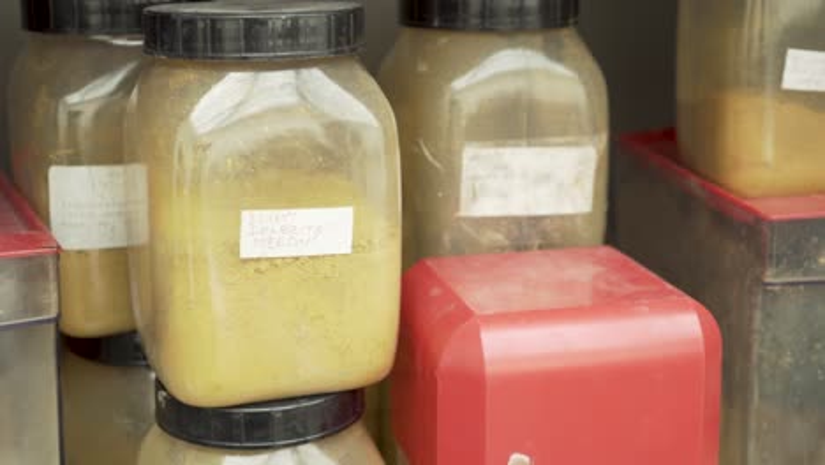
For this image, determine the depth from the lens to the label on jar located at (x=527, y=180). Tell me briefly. Depth: 109.5 cm.
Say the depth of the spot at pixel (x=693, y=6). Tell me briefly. The depth is 114.9 cm.
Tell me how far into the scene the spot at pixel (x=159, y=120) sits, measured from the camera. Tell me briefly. About 97.8 cm from the camera.
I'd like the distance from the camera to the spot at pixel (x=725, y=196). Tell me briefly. 111.2 cm, roughly.
